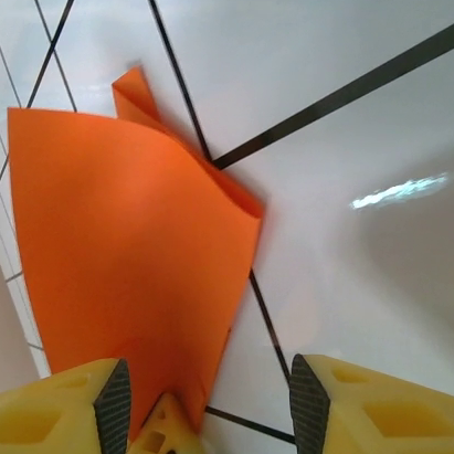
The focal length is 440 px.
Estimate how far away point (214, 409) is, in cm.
19.9
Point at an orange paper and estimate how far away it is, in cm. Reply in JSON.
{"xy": [138, 235], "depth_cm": 17.6}
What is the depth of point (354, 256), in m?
0.110
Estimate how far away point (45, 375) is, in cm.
62.8
